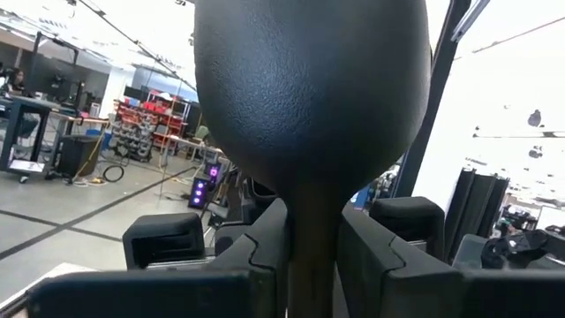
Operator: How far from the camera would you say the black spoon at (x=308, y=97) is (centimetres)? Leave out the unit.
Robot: 8
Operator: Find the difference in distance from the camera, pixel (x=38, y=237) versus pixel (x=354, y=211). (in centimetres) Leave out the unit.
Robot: 230
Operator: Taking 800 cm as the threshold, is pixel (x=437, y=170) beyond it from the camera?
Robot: No.
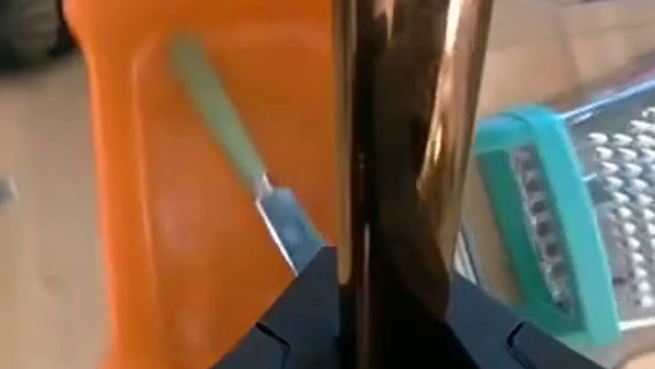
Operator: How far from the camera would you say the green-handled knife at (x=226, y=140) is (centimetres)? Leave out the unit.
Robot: 32
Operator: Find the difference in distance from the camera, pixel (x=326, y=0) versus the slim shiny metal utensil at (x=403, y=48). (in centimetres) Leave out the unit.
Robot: 24
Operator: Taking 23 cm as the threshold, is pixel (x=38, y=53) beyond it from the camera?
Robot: Yes.
